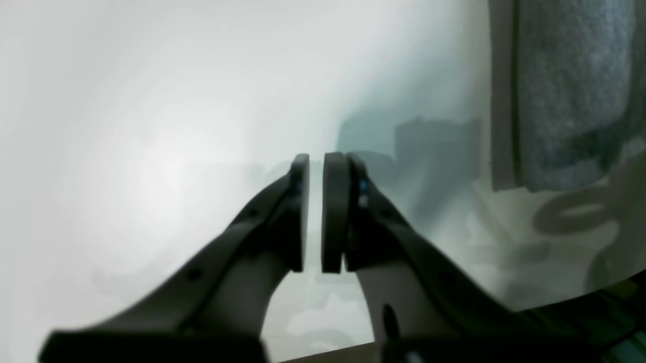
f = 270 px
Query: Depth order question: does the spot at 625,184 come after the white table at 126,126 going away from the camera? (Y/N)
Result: Y
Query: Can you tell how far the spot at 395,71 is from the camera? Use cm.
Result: 15.2 cm
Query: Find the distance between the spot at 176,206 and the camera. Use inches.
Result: 6.5 in
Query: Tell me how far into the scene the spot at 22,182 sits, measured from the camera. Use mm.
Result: 152 mm
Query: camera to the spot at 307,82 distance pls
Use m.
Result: 0.149 m
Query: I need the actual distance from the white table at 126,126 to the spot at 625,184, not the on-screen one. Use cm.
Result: 32.3 cm
